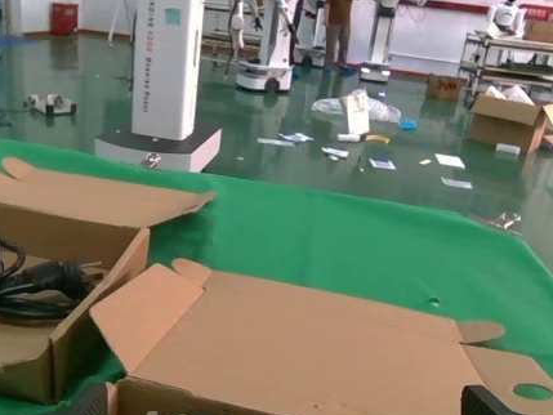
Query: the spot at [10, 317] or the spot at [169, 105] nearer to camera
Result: Out of the spot at [10, 317] and the spot at [169, 105], closest to the camera is the spot at [10, 317].
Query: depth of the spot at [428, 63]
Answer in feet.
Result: The picture puts the spot at [428, 63] at a depth of 21.9 feet.
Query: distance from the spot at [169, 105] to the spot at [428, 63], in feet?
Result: The Euclidean distance from the spot at [169, 105] to the spot at [428, 63] measures 16.5 feet.
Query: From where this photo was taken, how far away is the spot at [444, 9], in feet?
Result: The spot at [444, 9] is at a depth of 21.1 feet.
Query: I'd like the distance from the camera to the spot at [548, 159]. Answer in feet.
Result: The distance from the camera to the spot at [548, 159] comes out to 14.4 feet.
